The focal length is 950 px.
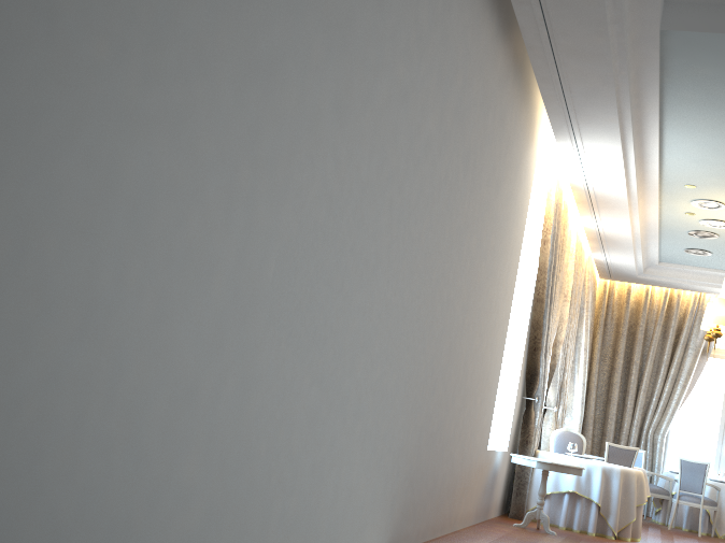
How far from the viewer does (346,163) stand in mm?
4821

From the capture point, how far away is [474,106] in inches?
286

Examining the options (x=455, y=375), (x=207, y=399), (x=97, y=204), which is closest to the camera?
(x=97, y=204)

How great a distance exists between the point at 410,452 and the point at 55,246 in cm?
453

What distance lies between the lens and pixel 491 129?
26.0ft

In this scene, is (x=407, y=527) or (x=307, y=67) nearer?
(x=307, y=67)

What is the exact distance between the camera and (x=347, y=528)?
5.69 meters

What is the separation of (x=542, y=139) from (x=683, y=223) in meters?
3.92

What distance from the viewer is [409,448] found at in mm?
6813

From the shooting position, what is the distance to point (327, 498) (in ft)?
17.2

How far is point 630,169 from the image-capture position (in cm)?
1066

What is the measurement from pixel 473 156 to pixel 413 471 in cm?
247

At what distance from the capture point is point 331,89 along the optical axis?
14.7 feet

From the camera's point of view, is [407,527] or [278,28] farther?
[407,527]

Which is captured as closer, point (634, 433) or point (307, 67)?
point (307, 67)

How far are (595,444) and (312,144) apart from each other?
555 inches

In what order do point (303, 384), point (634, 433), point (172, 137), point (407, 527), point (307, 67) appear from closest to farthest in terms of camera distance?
point (172, 137) → point (307, 67) → point (303, 384) → point (407, 527) → point (634, 433)

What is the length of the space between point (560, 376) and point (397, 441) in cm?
796

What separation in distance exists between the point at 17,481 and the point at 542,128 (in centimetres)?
852

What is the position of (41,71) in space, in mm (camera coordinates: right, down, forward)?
(-853, -532, 2553)

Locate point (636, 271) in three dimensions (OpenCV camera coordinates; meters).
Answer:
(4.69, 0.00, 16.24)

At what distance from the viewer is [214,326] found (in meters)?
3.70

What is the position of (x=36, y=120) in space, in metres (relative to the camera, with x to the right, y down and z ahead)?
(-0.87, -0.40, 2.56)
